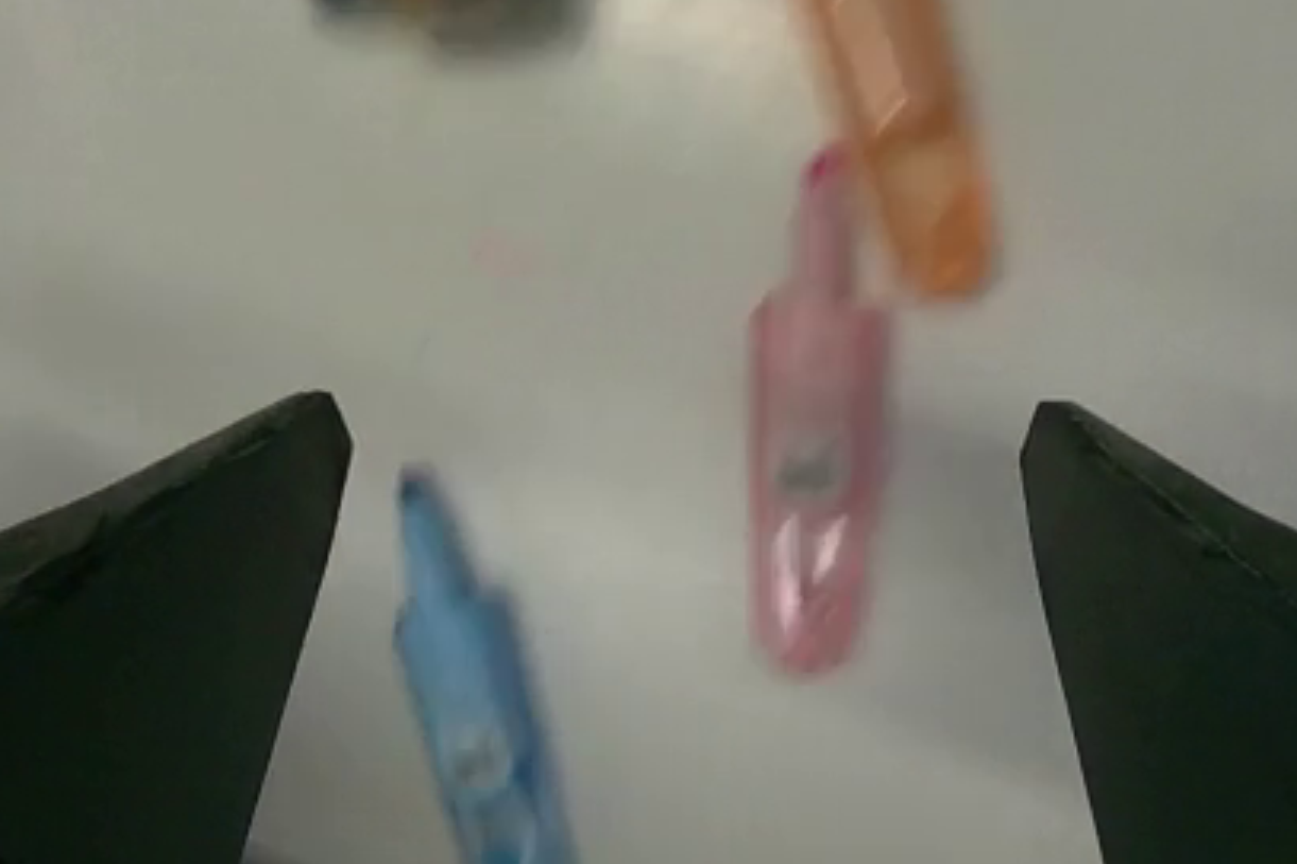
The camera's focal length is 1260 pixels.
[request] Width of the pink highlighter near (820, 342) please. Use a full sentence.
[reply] A gripper closing on the pink highlighter near (820, 342) needs an opening of about 28 mm.
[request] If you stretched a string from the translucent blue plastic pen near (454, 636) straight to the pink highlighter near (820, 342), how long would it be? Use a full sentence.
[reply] A straight line from the translucent blue plastic pen near (454, 636) to the pink highlighter near (820, 342) would be 111 mm long.
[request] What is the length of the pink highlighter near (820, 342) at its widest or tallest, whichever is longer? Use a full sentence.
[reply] The longest measurement of the pink highlighter near (820, 342) is around 112 mm.
